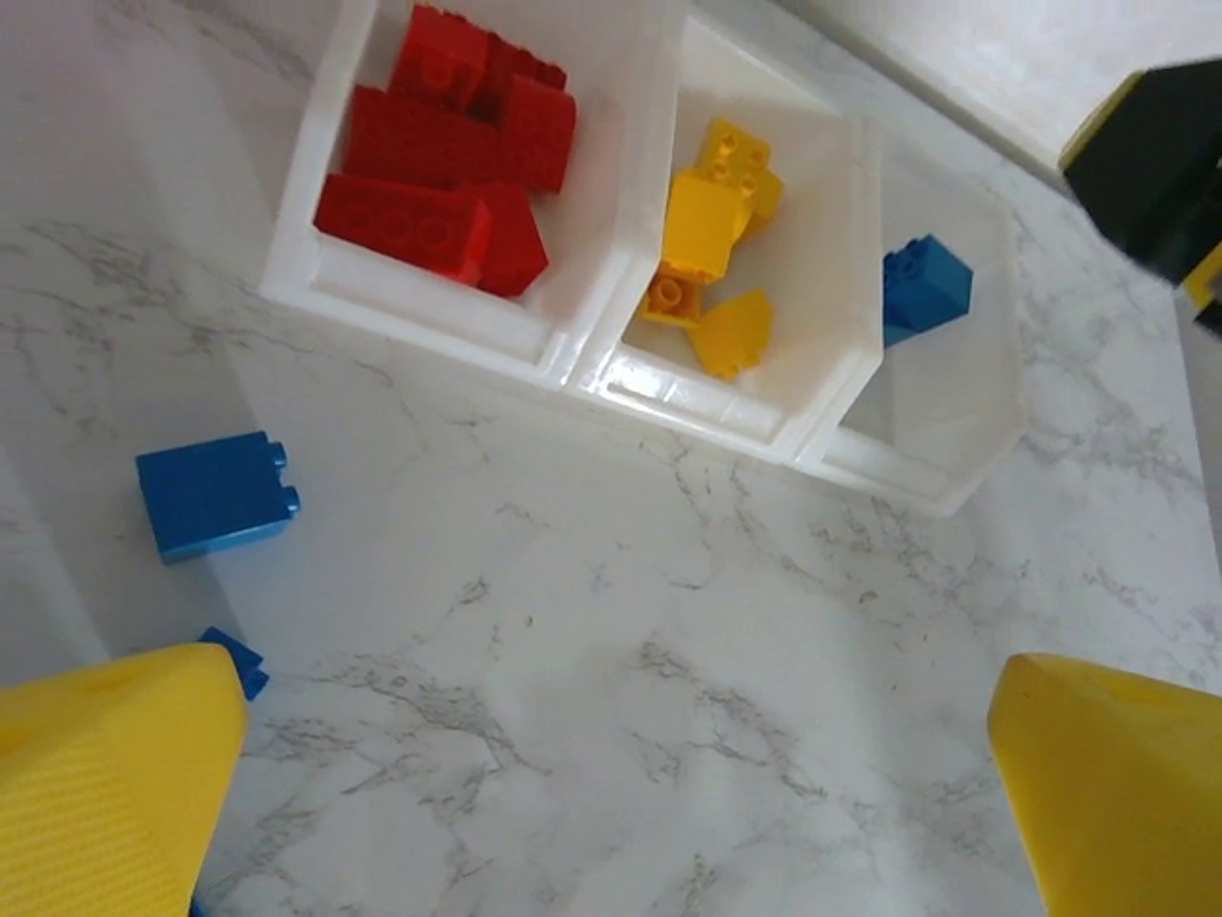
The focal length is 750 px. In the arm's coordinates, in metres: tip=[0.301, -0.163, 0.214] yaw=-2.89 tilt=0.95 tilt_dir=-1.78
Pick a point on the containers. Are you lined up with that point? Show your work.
Containers: at (411, 321)
Where the gripper would land if lowered vertically: (317, 683)
Gap right in the image ~ 0.012 m
Gap up in the image ~ 0.130 m
Image right, in the arm's axes = (cos(yaw), sin(yaw)) = (cos(-2.89), sin(-2.89)) = (-0.969, -0.249)
Image up, in the arm's axes = (-sin(yaw), cos(yaw)) = (0.249, -0.969)
Move = gap right * image right + gap up * image up = 0.012 * (-0.969, -0.249) + 0.130 * (0.249, -0.969) = (0.021, -0.129) m
New position = tip + move = (0.301, -0.163) + (0.021, -0.129) = (0.322, -0.292) m
Length of the move = sqrt(0.021**2 + (-0.129)**2) = 0.131 m
Lined up (within 0.02 m)? 0.131 >= 0.02, so no
